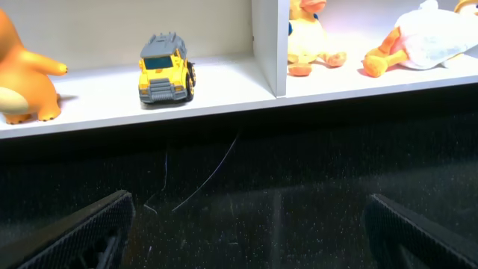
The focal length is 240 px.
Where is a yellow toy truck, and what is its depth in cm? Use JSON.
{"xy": [166, 69], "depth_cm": 28.2}
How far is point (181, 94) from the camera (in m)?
0.286
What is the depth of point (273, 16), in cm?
27.2
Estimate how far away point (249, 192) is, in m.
0.298
